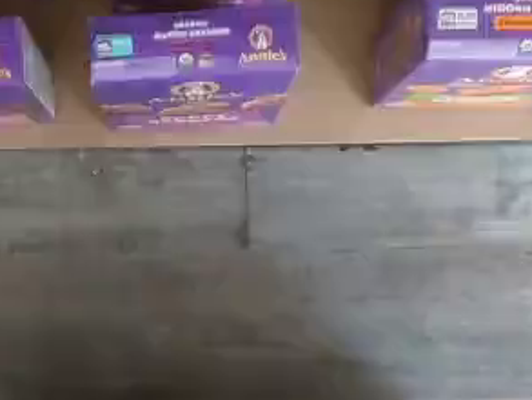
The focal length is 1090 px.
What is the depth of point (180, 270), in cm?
100.0
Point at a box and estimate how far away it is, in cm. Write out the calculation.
Pixel: (216, 64)
Endpoints: (91, 69), (298, 62)
Apparent size = sqrt((298 - 91)^2 + (69 - 62)^2) = 207 px
True size ≈ 13.6 cm
Depth = focal length * true size / apparent size = 1090 * 13.6 / 207 = 71.6 cm
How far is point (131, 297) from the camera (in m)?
1.002
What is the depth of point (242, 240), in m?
0.999
